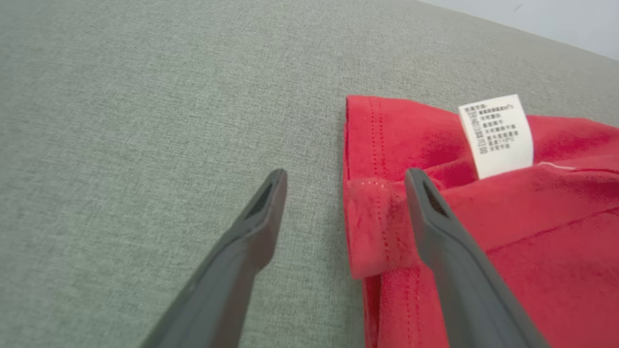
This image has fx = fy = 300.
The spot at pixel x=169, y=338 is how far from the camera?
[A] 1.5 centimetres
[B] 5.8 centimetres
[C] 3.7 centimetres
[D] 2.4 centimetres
B
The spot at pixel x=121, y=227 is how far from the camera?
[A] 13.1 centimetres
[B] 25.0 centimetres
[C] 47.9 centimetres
A
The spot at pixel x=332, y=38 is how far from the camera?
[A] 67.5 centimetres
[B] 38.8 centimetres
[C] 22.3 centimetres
C
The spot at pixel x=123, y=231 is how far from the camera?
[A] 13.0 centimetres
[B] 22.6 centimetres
A
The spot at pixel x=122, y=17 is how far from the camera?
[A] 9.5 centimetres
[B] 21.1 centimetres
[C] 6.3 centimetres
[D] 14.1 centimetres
B
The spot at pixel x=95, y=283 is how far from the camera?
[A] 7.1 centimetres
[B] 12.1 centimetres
B
